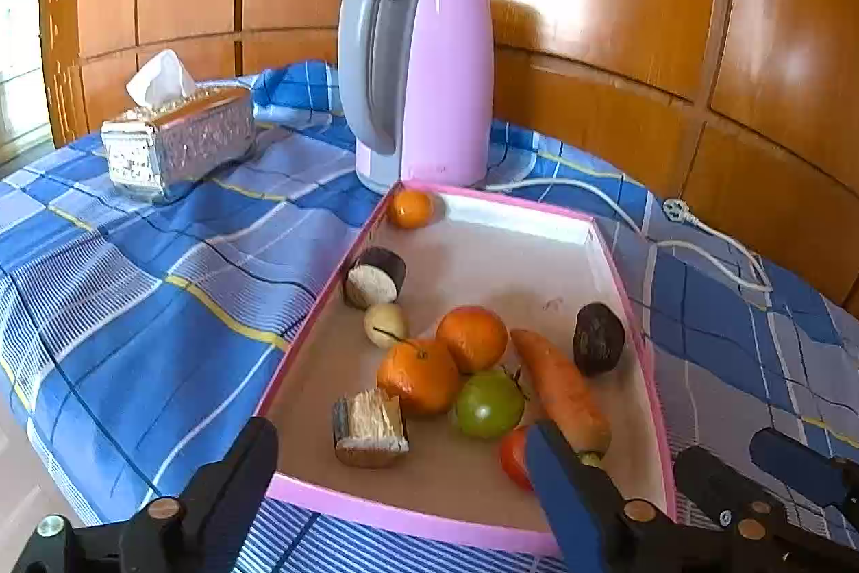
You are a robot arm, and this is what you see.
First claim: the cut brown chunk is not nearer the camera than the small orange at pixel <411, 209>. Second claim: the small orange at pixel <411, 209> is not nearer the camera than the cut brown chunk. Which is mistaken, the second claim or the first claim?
the first claim
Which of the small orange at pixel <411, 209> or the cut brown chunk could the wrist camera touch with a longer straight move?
the small orange
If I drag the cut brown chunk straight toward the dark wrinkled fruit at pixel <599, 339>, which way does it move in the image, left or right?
right
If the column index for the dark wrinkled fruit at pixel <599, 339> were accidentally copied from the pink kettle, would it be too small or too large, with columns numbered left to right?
too small
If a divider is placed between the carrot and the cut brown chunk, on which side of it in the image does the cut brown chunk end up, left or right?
left
